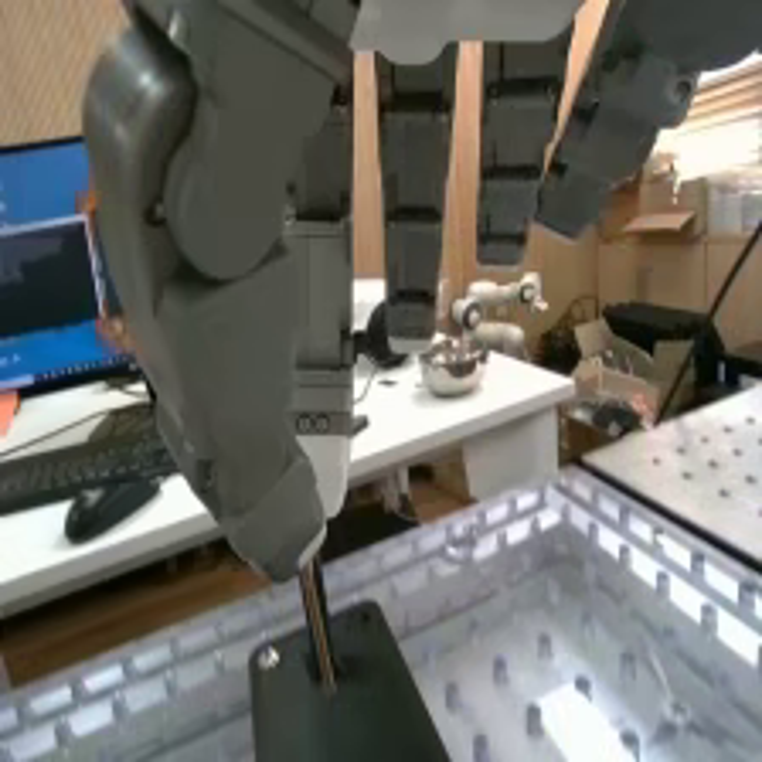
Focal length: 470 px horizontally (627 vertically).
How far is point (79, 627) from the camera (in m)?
1.724
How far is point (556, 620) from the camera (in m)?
0.231
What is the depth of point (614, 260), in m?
3.015
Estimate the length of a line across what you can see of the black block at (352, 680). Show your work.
Actual size ≈ 7.8 cm
Edge pixels: (250, 680), (413, 680)
Apparent size = 413 - 250 = 163 px
